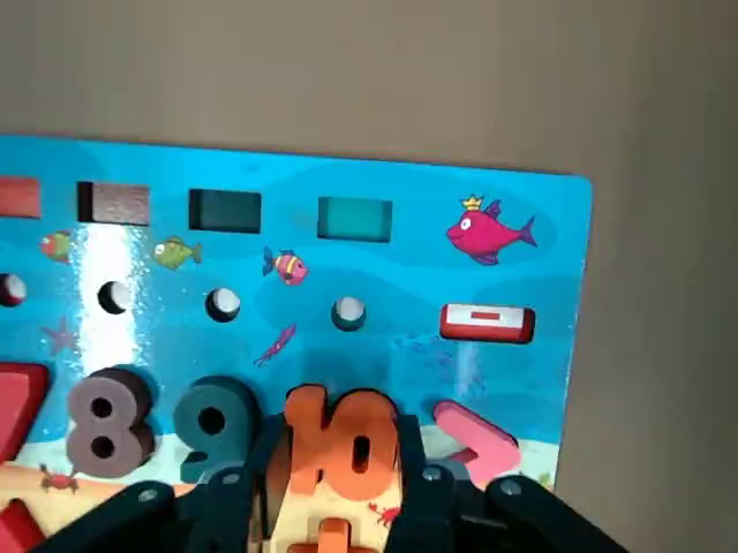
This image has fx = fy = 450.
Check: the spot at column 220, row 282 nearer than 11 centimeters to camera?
No.

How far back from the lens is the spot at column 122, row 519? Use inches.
Around 4 inches.

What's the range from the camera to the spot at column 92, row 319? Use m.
0.16 meters from the camera.

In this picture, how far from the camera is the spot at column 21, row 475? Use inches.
About 7 inches from the camera.

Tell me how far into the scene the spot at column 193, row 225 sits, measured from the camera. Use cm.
About 16 centimeters.

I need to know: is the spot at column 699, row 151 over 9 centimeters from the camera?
Yes.

